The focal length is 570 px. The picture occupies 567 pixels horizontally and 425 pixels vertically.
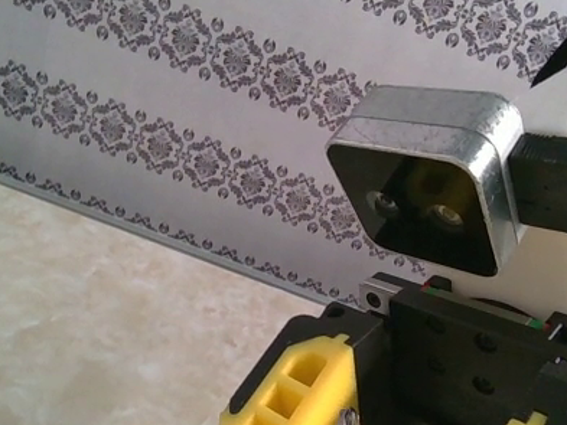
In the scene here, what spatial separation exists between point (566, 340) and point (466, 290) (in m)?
0.033

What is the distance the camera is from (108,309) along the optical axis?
543 millimetres

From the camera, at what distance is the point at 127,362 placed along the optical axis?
0.492 metres

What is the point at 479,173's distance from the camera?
11.6cm

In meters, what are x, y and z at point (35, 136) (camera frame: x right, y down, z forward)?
(-0.304, -0.092, 0.734)

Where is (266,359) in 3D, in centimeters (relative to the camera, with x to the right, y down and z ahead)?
(-0.5, 4.4, 16.8)

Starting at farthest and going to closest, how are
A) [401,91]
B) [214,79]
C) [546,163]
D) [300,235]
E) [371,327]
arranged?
[300,235], [214,79], [371,327], [401,91], [546,163]

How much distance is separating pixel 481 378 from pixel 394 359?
0.029 metres

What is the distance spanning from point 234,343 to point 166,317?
70 mm

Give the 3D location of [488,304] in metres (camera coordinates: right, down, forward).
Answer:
(0.063, 0.028, 0.168)

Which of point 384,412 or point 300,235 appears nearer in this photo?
point 384,412

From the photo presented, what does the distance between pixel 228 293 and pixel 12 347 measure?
222 millimetres

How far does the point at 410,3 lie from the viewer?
592mm

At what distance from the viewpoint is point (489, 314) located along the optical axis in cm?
15.8

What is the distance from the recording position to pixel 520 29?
0.582m

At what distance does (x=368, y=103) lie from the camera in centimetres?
14.0

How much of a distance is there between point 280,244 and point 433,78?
27.6 cm

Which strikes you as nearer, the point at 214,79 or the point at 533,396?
the point at 533,396

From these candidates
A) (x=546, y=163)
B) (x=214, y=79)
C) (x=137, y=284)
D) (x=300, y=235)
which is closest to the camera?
(x=546, y=163)

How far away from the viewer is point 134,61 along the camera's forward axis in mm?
671

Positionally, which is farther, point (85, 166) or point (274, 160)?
point (85, 166)

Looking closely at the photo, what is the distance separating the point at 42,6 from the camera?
0.664m

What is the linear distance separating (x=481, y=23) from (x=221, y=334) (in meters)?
0.413
